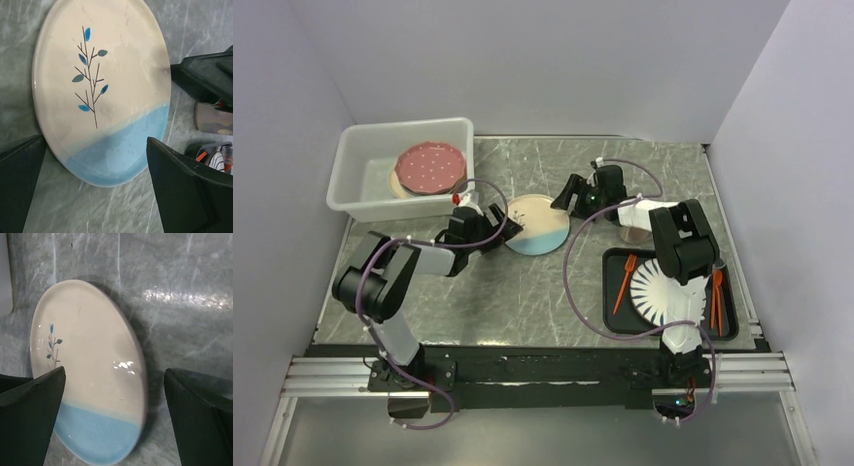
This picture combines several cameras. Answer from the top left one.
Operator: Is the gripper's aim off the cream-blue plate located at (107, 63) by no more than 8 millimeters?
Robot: no
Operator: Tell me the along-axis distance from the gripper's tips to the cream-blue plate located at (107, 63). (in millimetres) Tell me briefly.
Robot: I'd say 81 millimeters.
